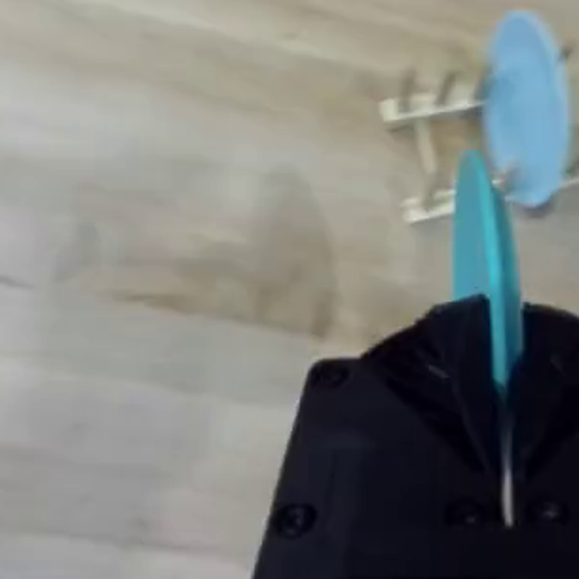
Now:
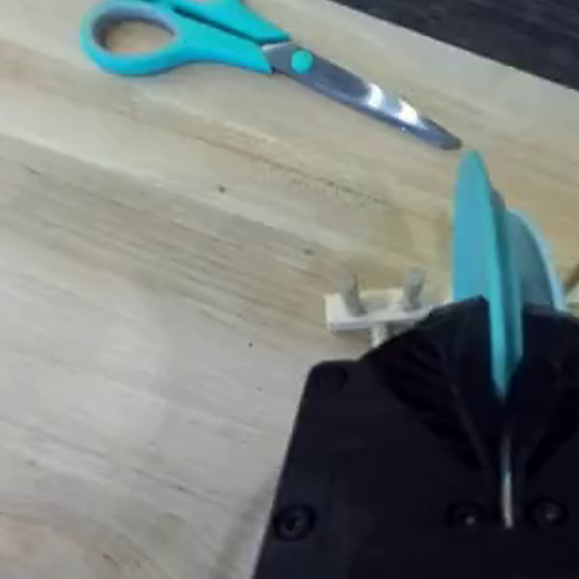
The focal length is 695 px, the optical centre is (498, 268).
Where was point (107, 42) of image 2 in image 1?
out of view
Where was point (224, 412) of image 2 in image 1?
[324, 190]
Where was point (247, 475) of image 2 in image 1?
[348, 229]
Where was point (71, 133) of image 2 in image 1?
[171, 4]
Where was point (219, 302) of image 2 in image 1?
[305, 116]
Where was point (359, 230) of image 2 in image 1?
[394, 57]
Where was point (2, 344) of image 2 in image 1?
[161, 158]
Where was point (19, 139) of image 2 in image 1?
[135, 12]
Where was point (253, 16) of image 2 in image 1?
out of view
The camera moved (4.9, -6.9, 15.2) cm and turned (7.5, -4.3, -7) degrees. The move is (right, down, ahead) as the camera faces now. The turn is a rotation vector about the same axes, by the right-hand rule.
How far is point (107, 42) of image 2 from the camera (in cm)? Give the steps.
In image 1: out of view, so can't triangulate
Depth ≈ 35.6 cm
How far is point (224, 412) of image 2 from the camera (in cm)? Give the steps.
In image 1: (324, 190)
Lens distortion: small
With the camera's turn undone = (324, 190) rotated by (-7.5, 4.3, 7) degrees = (385, 265)
Shift in x = 385 - 224 = 161 px
Pixels from centre = 385 - 498 = -113 px
Depth = (focal length * move right - pixels from centre * move ahead) / shift = (695 * 4.9 - (-113) * 15.2) / 161 = (3405.5 - (-1717.6)) / 161 = 5123.1 / 161 = 31.8 cm
